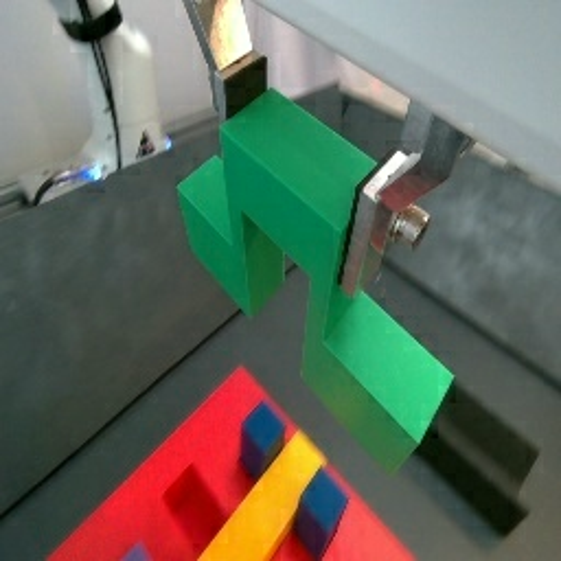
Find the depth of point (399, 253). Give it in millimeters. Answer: It's roughly 634 mm from the lens.
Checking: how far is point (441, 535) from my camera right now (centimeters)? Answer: Somewhere near 37.3 cm.
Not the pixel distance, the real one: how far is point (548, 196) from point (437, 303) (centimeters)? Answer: Somewhere around 21.0 cm.
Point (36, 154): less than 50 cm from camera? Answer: Nope
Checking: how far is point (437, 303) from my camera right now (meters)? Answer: It's roughly 0.592 m from the lens.
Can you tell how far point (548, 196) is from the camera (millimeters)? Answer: Estimated at 542 mm.
